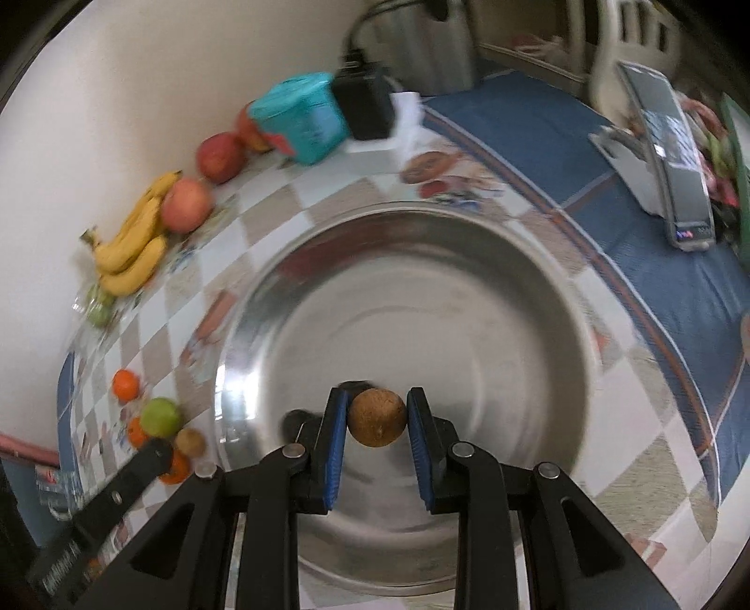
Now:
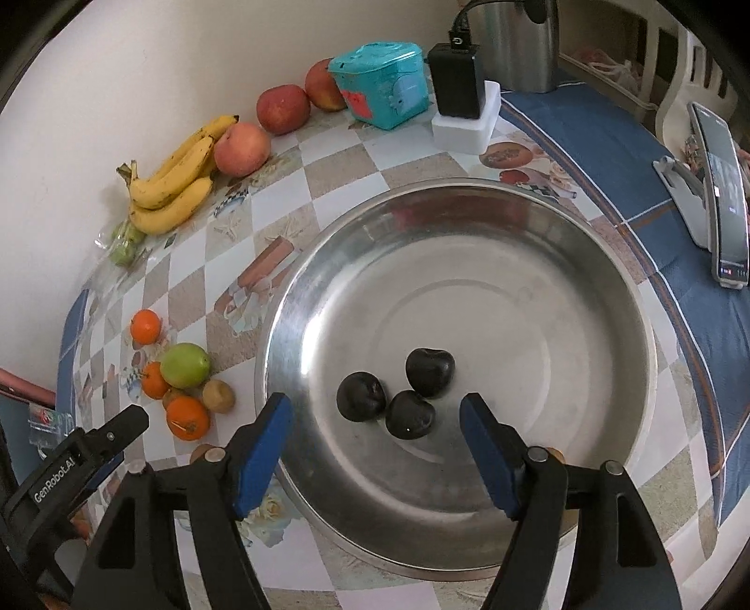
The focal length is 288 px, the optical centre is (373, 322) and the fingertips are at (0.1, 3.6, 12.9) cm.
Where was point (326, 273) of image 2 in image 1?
[261, 320]
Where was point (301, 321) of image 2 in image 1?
[243, 369]
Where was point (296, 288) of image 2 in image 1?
[234, 339]
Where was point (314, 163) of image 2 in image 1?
[249, 211]
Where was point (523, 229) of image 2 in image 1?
[441, 243]
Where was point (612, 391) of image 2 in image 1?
[550, 394]
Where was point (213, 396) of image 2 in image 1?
[184, 444]
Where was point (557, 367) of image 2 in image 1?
[490, 377]
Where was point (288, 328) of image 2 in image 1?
[233, 377]
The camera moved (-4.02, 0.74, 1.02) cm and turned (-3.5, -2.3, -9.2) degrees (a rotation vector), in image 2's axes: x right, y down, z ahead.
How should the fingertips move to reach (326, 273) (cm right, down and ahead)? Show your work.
Match in image 1: (261, 320)
Lens distortion: too large to triangulate
Depth ~ 19.0 cm
Right of the camera = (x - centre x) * depth / focal length = (326 - 373) * 19.0 / 288 = -3.1 cm
Down from the camera = (y - centre y) * depth / focal length = (273 - 322) * 19.0 / 288 = -3.2 cm
From the fingertips = (right, down, depth) - fingertips = (-3.1, -3.2, 19.0) - (0.1, 3.6, 12.9) = (-3.2, -6.8, 6.1) cm
Would closing now pinch that exact spot? no
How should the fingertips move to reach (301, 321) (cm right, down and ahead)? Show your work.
Match in image 1: (243, 369)
Lens distortion: too large to triangulate
Depth ~ 18.5 cm
Right of the camera ~ -4.8 cm
Down from the camera ~ -0.1 cm
From the fingertips = (right, down, depth) - fingertips = (-4.8, -0.1, 18.5) - (0.1, 3.6, 12.9) = (-4.9, -3.7, 5.6) cm
Would closing now pinch that exact spot? no
